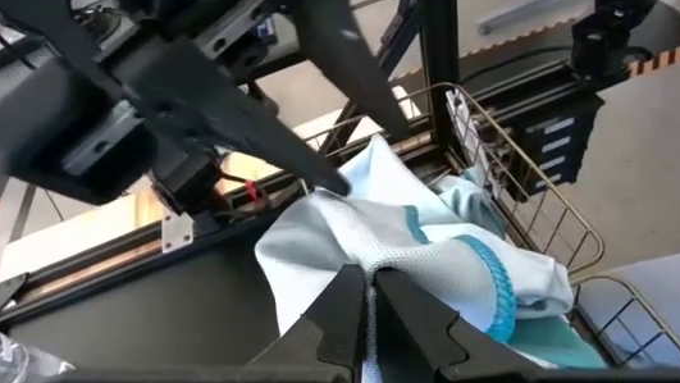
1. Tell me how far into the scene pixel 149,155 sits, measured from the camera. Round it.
0.19 m.
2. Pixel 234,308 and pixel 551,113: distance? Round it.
The distance is about 0.51 m.
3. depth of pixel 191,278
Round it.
0.59 m from the camera.
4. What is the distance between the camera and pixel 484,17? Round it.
Maybe 2.22 m.
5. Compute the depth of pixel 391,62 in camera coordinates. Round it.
0.49 m or so.
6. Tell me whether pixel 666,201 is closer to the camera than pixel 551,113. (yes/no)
No
